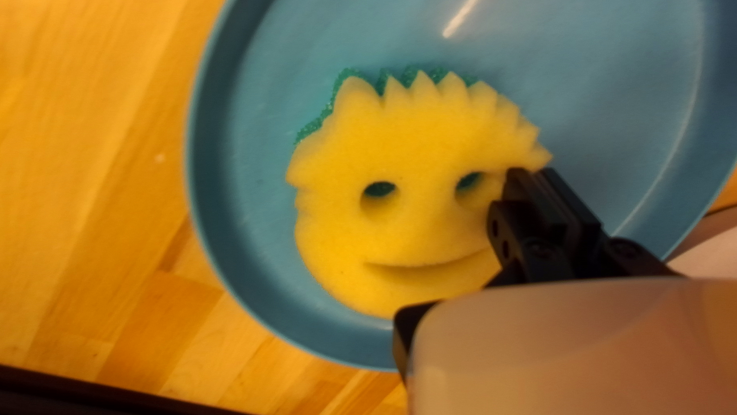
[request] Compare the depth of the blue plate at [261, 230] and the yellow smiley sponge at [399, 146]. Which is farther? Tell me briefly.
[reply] The blue plate is deeper.
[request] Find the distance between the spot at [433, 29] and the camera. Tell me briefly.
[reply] Looks like 0.158 metres.
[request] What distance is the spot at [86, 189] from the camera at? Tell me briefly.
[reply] About 0.170 metres from the camera.
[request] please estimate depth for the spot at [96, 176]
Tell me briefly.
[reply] Looks like 0.168 metres.
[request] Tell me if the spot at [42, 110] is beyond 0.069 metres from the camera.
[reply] yes
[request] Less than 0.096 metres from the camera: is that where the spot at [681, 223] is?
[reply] no
